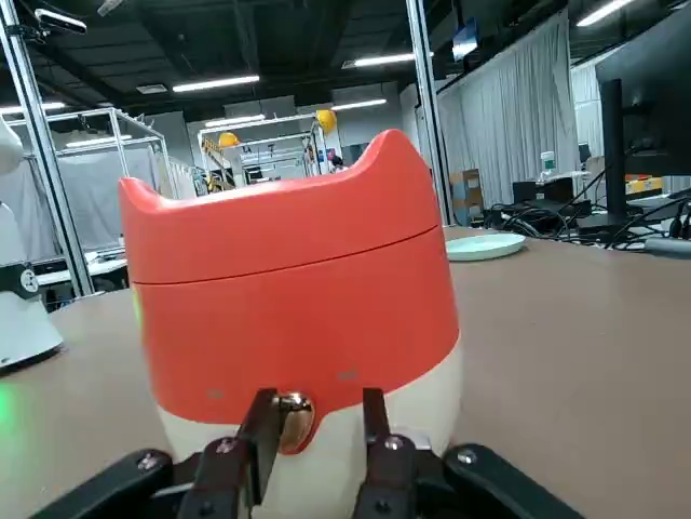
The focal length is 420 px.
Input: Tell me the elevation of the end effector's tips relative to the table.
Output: I'd estimate 95 millimeters.
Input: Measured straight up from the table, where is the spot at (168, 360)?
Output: It's 114 millimeters up.
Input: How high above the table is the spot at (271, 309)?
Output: Its height is 133 millimeters.
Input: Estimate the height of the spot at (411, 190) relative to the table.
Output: It's 167 millimeters up.
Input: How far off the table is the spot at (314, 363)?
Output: Its height is 108 millimeters.
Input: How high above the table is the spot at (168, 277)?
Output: It's 151 millimeters up.
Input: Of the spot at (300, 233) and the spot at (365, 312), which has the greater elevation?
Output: It's the spot at (300, 233).
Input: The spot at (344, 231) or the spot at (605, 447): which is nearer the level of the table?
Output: It's the spot at (605, 447).
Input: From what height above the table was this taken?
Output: It's 171 millimeters up.
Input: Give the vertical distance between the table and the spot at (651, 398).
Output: It's 0 millimeters up.
